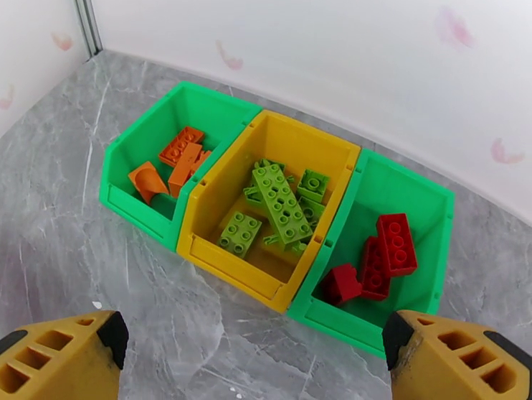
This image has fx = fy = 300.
1. If the red lego near (x=395, y=240) were knocked directly away from the green lego near (x=241, y=229), would it slide toward the left or right edge of the picture?
1: left
2: right
2: right
2. To guard the orange brick near (x=194, y=150) against a sideways collision with the red lego near (x=395, y=240), on which side of the orange brick near (x=194, y=150) should a bumper go, right or left?
1: left
2: right
2: right
